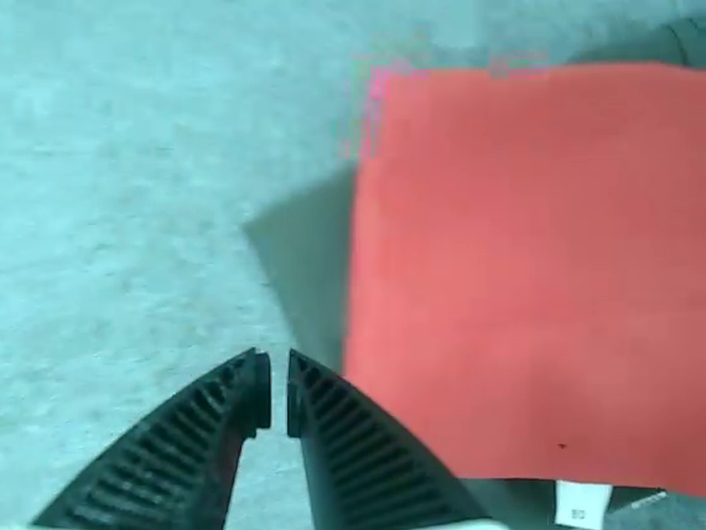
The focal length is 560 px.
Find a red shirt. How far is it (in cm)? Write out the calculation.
Position in the image: (522, 274)
Edges: (525, 74), (525, 477)
Size in the image = 477 − 74 = 403 px
True size ≈ 13.1 cm
Depth = focal length × true size ÷ size in the image = 560 × 13.1 ÷ 403 = 18.2 cm
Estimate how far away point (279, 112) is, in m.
0.23
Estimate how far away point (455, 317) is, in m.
0.19
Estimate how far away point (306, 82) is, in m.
0.23
